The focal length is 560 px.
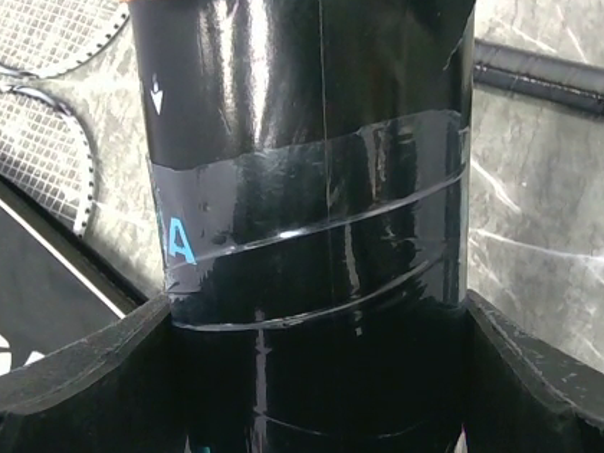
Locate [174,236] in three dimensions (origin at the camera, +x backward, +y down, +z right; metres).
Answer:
(-0.105, 0.002, -0.023)

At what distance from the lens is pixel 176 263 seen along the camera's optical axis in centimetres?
10.7

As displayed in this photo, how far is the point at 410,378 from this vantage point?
0.105 m

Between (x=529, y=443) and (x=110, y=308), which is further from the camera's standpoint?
(x=110, y=308)

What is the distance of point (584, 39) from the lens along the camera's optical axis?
0.978 feet

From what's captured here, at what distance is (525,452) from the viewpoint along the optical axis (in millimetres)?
82

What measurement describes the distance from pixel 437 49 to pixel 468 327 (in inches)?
2.40

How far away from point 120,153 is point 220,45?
36.5cm

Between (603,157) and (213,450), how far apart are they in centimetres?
25.6

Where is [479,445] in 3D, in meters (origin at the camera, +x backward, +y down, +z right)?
(-0.112, 0.045, 0.037)

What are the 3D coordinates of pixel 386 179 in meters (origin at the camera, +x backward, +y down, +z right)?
(-0.093, -0.008, 0.014)

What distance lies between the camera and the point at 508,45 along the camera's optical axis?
0.316 meters

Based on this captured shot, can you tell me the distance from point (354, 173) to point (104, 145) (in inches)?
15.12

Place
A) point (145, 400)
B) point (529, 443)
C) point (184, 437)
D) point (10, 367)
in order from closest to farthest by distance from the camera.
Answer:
point (529, 443) → point (145, 400) → point (184, 437) → point (10, 367)

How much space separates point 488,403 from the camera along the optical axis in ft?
0.347

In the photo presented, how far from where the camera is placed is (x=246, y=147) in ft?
0.298

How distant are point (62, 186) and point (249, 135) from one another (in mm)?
391

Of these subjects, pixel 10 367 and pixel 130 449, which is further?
pixel 10 367

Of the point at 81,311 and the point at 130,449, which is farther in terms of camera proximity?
the point at 81,311

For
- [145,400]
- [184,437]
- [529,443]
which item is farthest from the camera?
[184,437]

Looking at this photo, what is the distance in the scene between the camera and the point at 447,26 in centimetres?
9.2

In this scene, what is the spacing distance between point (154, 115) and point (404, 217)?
0.155 feet

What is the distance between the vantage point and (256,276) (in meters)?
0.097
